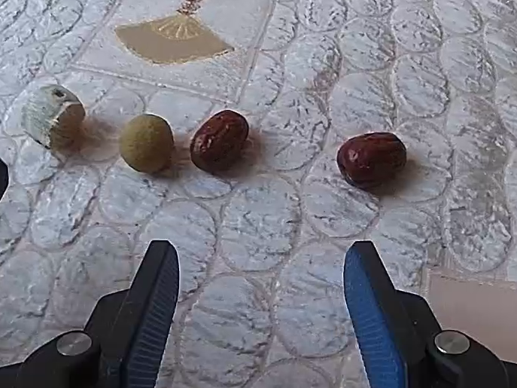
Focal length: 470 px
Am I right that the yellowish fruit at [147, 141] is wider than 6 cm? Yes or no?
no
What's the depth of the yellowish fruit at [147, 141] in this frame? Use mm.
187 mm
